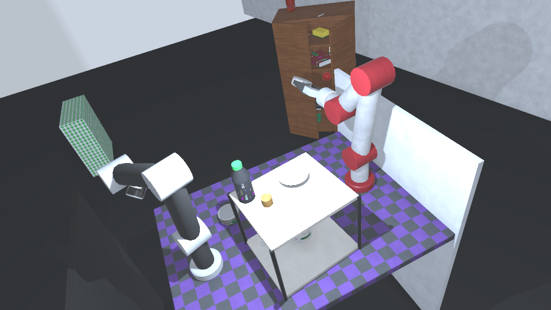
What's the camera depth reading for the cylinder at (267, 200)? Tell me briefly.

The depth is 39.3 inches.

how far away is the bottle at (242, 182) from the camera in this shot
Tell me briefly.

It's about 38.8 inches away.

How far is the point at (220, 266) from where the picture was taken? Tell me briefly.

Somewhere near 45.8 inches.

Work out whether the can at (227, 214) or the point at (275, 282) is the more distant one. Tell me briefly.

The can at (227, 214) is more distant.

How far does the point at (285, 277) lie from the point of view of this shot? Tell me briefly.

I'd estimate 43.4 inches.

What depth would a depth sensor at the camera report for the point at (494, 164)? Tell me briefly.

The camera is 86.2 inches from the point at (494, 164).

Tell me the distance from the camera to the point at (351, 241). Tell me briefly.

45.9 inches or so.

